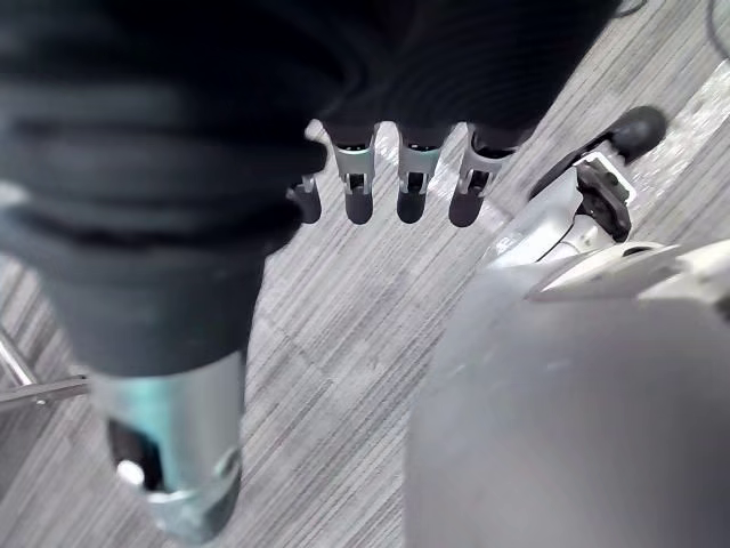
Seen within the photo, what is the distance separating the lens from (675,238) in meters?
0.523

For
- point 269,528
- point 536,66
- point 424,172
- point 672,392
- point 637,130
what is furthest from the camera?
point 269,528

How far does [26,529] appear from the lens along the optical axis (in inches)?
34.61

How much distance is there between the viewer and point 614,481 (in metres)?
0.097

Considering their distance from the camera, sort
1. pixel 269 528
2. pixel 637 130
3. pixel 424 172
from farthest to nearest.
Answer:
pixel 269 528, pixel 637 130, pixel 424 172

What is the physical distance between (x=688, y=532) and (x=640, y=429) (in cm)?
2.7

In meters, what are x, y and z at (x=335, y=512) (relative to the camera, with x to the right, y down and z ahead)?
(-0.035, 0.424, 0.650)

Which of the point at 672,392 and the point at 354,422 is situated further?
the point at 354,422

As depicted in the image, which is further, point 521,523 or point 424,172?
point 424,172

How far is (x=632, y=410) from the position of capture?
0.343ft

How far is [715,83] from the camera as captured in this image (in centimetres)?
51.0

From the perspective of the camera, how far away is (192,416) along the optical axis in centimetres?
6.5

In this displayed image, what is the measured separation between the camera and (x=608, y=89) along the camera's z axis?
21.60 inches

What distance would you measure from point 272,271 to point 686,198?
70.0cm

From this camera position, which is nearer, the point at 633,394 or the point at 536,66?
the point at 536,66

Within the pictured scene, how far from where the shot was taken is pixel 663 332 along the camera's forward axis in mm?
114

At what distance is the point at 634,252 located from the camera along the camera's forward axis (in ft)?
0.598

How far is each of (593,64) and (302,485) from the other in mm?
894

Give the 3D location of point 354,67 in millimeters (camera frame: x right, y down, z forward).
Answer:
(0, -36, 58)

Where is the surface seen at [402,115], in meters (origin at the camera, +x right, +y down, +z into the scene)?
(0.011, -0.039, 0.080)

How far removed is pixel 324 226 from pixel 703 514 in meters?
0.629

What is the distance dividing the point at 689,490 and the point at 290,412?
658 mm

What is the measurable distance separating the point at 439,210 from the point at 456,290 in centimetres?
14.5
